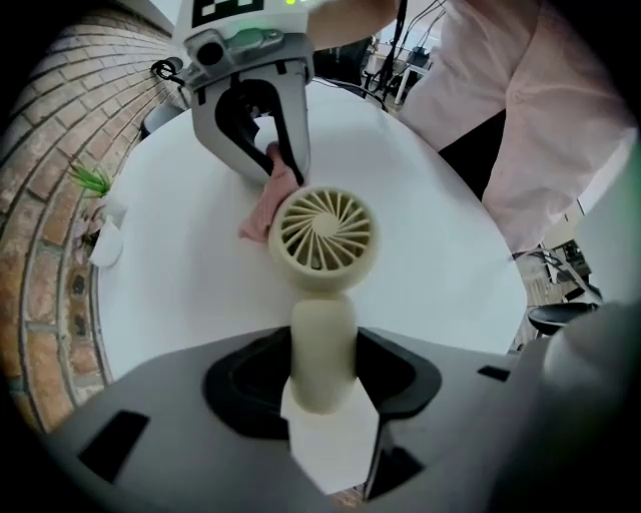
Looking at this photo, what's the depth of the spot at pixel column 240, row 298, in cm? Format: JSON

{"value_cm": 11.2}

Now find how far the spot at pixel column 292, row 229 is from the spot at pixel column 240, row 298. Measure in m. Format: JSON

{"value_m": 0.073}

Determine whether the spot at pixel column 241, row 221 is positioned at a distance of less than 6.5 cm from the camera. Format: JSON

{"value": false}

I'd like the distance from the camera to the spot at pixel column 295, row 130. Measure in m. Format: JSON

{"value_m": 0.090}

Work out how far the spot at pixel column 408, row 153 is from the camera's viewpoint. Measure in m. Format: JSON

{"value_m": 0.177}

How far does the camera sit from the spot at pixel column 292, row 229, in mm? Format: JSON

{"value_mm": 90}

